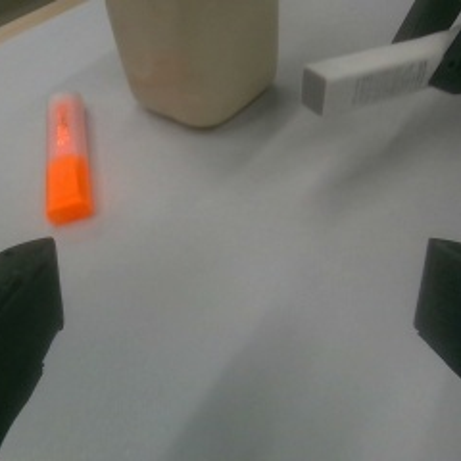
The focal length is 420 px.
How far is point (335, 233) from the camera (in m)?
0.197
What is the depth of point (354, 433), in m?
0.140
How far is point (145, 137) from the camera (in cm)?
26.8
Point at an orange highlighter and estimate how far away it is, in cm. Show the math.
Location: (70, 204)
Endpoints: (48, 159), (87, 159)
Span in pixels = 87 - 48 = 39 px
Physical span: about 2.2 cm
Distance = focal length * physical span / span in pixels = 420 * 2.2 / 39 = 23.7 cm
